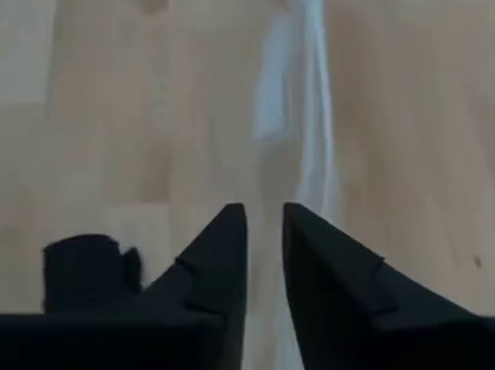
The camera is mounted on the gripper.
Tell me whether the roll seen at [89, 268] is left or right of the end effector.
left
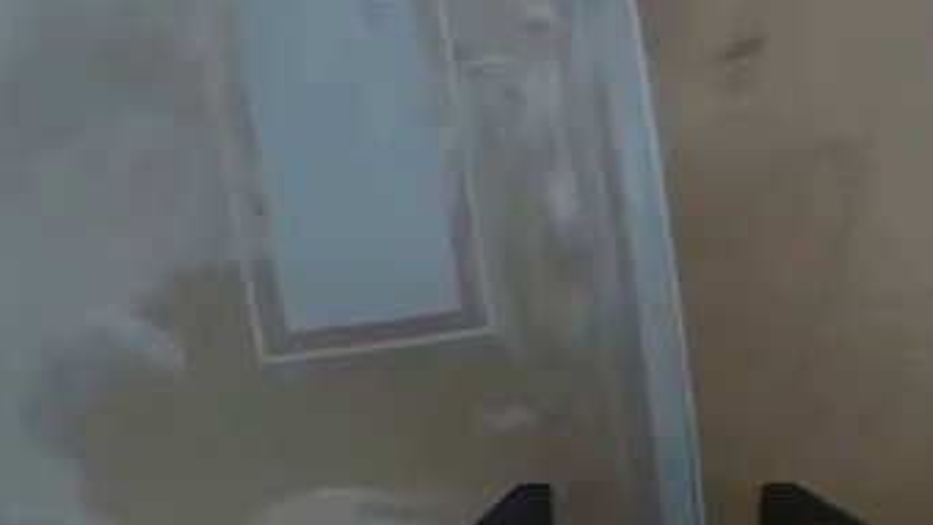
Tell me whether the bag seen at [351, 167] is left or right of the end effector.
left
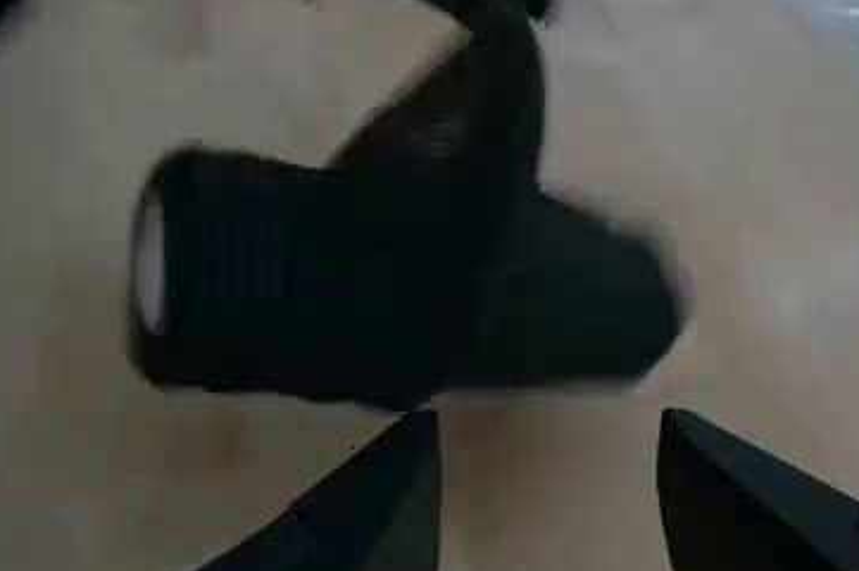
Tell me whether the roll seen at [377, 284] is left or right of the end effector.
left
